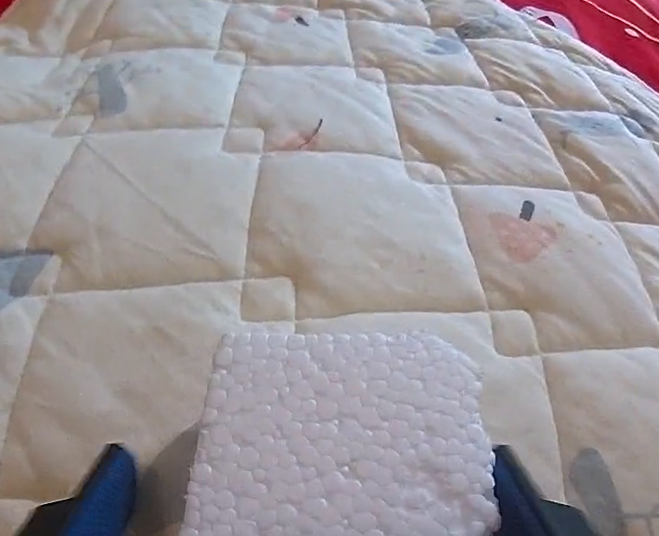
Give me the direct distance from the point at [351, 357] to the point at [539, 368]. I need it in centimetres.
7.2 centimetres
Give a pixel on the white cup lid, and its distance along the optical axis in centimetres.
I can't answer that: there isn't a white cup lid in the photo.
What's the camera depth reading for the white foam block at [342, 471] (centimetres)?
10.0 centimetres
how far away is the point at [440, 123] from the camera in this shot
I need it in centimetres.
24.0 centimetres
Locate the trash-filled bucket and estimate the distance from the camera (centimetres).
This photo doesn't show any trash-filled bucket.
